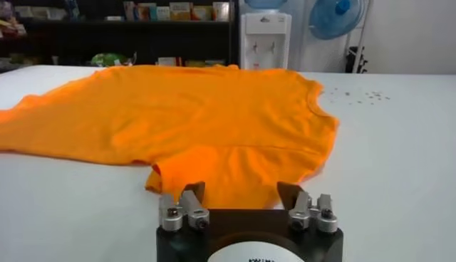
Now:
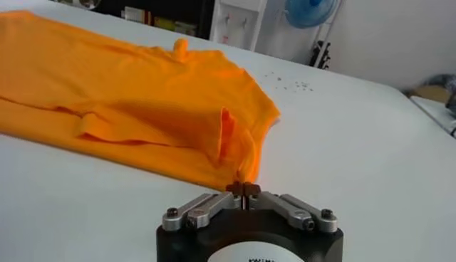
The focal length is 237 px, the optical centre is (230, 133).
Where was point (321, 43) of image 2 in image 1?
[355, 48]
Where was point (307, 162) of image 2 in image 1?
[440, 183]
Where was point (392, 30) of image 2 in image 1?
[432, 17]
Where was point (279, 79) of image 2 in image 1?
[349, 93]
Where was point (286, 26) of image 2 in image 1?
[312, 41]
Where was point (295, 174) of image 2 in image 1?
[436, 201]
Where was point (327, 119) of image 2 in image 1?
[427, 127]
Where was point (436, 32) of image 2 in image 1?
out of view
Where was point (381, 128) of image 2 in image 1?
out of view
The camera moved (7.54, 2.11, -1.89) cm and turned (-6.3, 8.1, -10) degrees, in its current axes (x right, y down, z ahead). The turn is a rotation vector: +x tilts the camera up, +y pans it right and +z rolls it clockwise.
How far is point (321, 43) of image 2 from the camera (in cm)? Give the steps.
Match in image 1: (355, 48)
Lens distortion: small
Without the rotation = (355, 48) rotated by (6.3, -8.1, 10) degrees = (333, 44)
Shift in x = 333 - 321 = 12 px
Pixels from centre = 333 - 230 = 103 px
Depth = (focal length · move right - pixels from centre · move ahead) / shift = (237 · 7.54 - 103 · (-1.89)) / 12 = (1786.98 - (-194.67)) / 12 = 1981.65 / 12 = 165.1 cm
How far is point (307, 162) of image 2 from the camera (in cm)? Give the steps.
Match in image 1: (440, 183)
Lens distortion: small
Without the rotation = (440, 183) rotated by (6.3, -8.1, 10) degrees = (375, 181)
Shift in x = 375 - 307 = 68 px
Pixels from centre = 375 - 230 = 145 px
Depth = (focal length · move right - pixels from centre · move ahead) / shift = (237 · 7.54 - 145 · (-1.89)) / 68 = (1786.98 - (-274.05)) / 68 = 2061.03 / 68 = 30.3 cm
